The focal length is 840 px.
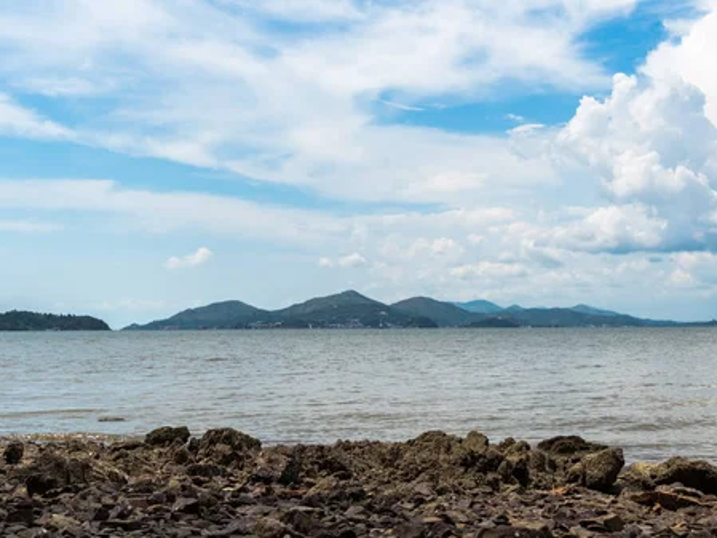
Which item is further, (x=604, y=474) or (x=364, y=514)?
(x=604, y=474)

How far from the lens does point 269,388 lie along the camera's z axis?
46.0 m

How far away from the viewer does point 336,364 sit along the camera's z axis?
73.2 m

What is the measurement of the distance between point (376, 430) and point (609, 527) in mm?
16434

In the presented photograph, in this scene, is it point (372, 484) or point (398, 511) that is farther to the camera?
point (372, 484)

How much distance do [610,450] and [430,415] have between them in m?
16.1

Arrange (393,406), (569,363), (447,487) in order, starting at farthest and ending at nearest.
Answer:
(569,363) → (393,406) → (447,487)

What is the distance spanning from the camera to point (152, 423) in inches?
1189

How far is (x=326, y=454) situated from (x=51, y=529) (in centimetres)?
910

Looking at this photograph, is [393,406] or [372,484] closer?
[372,484]

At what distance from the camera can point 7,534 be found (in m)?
8.97

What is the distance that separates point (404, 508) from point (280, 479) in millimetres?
3121

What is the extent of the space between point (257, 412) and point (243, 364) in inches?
1653

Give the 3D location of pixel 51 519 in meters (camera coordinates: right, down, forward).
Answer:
(-3.58, 2.93, 9.71)

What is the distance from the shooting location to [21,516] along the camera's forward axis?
9775 mm

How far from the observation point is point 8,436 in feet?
86.0

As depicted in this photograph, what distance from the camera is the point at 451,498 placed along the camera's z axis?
46.7 ft

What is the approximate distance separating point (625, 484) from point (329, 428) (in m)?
13.3

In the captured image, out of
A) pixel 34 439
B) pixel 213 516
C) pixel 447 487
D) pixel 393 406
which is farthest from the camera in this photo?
pixel 393 406

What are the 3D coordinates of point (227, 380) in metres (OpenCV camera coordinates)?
(-8.44, 7.21, 53.84)

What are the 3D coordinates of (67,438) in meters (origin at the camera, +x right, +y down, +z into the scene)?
(-8.84, 5.15, 25.31)

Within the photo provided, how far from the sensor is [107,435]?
1051 inches

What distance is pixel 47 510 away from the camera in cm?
1063
